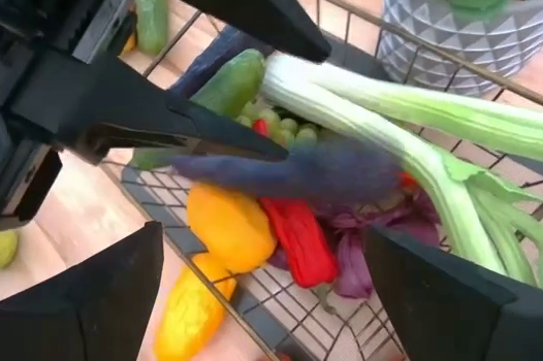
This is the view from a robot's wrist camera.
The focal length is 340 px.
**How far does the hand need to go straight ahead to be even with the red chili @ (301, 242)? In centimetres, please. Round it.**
around 11 centimetres

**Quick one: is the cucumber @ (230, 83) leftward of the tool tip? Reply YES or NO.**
YES

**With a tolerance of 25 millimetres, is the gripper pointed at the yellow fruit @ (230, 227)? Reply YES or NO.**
NO

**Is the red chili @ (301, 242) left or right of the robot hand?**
right

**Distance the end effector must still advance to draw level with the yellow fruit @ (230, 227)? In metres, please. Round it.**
around 0.11 metres

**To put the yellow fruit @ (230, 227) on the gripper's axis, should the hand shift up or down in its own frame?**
down

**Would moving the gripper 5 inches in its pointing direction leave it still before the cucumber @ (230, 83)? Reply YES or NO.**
YES

